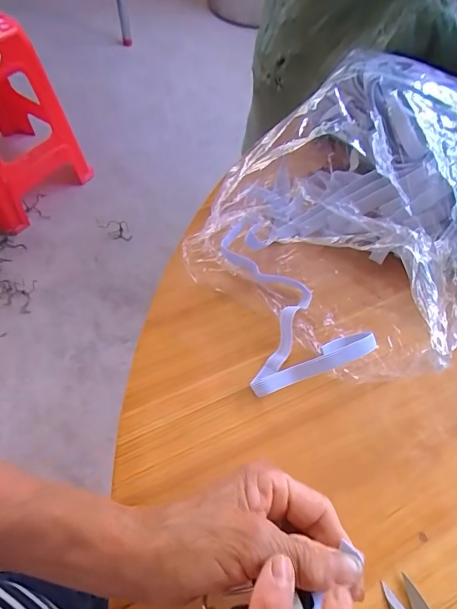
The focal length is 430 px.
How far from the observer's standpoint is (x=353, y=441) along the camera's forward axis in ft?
0.97

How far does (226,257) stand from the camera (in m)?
0.38

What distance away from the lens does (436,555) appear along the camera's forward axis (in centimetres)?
25.5

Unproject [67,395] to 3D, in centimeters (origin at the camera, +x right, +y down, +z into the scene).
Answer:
(-43.3, 25.3, 114.8)

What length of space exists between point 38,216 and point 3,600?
51.28 inches

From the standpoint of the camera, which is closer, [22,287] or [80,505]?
[80,505]

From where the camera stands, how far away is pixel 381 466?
288 millimetres

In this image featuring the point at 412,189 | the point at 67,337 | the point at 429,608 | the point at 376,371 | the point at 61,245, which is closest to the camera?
the point at 429,608

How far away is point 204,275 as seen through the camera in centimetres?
37.4

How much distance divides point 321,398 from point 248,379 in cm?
5.8

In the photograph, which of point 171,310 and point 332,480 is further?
point 171,310

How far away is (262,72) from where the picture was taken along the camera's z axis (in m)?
0.70

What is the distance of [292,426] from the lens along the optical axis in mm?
302

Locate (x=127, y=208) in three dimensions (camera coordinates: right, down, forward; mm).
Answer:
(-425, -395, 1881)

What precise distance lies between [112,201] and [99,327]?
0.82 meters

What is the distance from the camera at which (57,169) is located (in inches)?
58.12

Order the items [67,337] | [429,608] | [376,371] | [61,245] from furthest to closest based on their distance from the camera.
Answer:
[61,245]
[67,337]
[376,371]
[429,608]

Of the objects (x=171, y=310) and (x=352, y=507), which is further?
(x=171, y=310)

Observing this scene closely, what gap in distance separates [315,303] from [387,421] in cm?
11.2

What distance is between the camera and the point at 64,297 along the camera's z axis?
126.6 cm

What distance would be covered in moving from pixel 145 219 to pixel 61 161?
1.573 feet

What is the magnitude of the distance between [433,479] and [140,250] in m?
1.22

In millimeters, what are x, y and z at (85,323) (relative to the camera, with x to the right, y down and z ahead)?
(-399, 61, 1210)
